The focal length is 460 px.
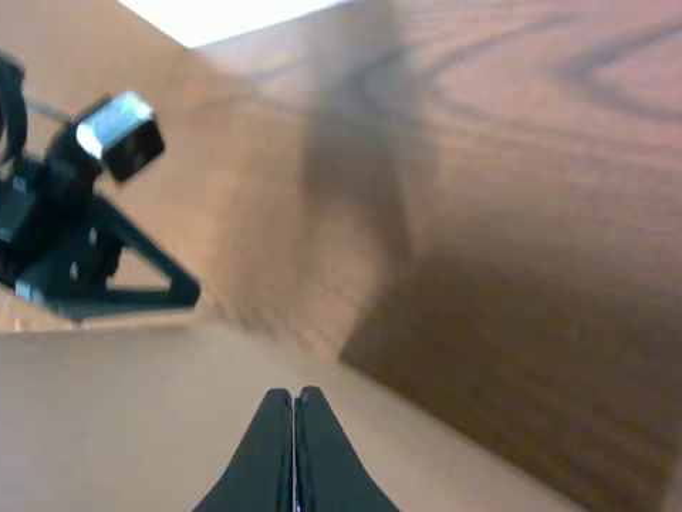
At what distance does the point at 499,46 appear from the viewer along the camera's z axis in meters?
0.322

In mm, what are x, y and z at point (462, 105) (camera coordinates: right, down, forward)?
(83, -104, 327)

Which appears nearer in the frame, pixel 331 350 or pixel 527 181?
pixel 527 181

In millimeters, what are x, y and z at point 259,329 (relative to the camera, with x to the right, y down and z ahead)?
(-73, 65, 405)

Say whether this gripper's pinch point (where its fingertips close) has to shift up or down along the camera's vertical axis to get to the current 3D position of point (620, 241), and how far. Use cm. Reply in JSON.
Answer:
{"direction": "up", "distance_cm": 4.2}

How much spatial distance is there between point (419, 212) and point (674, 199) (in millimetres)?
138

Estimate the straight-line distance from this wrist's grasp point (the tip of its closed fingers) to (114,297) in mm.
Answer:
174

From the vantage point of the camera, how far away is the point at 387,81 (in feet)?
1.280

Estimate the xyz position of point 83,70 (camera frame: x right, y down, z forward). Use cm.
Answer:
(-43.1, -31.1, 72.5)

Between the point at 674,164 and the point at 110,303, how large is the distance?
11.13 inches

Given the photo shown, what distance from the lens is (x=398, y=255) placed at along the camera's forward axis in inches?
12.76

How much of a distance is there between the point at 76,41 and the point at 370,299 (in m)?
0.701

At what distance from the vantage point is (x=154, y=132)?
10.76 inches

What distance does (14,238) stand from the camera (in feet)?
0.692

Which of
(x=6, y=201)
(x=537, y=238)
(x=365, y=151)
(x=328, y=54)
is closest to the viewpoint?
(x=6, y=201)

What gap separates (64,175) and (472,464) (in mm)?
247

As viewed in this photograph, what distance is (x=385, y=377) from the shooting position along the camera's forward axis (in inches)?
11.82

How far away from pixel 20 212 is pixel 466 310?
24.6 cm

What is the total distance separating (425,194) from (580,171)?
9.6 centimetres

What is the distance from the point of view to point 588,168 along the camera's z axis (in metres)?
0.256

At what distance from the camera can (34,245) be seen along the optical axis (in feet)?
0.727

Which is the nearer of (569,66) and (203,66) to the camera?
(569,66)

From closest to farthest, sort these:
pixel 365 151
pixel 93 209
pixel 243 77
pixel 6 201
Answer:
pixel 6 201 < pixel 93 209 < pixel 365 151 < pixel 243 77

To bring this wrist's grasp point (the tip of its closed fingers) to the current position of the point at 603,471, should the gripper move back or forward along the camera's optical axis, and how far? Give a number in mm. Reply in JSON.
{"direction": "forward", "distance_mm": 117}

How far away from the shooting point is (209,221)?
20.93 inches

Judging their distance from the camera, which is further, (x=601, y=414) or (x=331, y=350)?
(x=331, y=350)

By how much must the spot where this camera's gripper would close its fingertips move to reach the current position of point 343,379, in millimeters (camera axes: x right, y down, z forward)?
(11, 46, 208)
